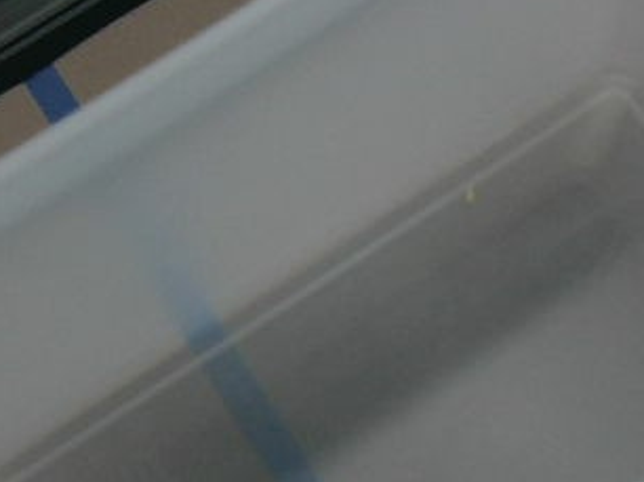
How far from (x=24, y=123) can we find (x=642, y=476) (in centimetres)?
19.6

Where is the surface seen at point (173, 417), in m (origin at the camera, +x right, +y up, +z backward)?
(-0.038, -0.046, -0.253)

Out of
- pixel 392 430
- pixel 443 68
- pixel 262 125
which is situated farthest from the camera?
pixel 392 430

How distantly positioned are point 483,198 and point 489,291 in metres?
0.03

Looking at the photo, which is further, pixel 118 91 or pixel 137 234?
pixel 137 234

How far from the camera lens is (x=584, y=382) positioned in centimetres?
24.4

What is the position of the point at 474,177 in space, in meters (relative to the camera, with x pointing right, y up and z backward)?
(0.041, 0.017, -0.266)

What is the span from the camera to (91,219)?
0.630ft

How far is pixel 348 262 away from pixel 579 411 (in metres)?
0.07

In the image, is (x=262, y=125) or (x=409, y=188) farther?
(x=409, y=188)

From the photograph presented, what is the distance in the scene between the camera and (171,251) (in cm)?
21.8

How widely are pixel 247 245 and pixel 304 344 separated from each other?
3.5cm

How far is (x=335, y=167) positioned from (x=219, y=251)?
3.4cm

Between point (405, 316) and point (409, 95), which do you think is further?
point (405, 316)

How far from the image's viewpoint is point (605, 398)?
242 mm

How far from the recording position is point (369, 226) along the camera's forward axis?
26.5cm

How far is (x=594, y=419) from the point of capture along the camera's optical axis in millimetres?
241

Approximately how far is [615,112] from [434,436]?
0.10m

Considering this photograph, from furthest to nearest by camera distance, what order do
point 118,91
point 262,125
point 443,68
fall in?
point 443,68
point 262,125
point 118,91

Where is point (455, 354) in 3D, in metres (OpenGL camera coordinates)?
(0.035, -0.029, -0.250)

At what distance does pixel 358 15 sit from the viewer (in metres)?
0.19

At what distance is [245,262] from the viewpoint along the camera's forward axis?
0.796 feet

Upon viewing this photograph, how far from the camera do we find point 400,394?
24.8cm
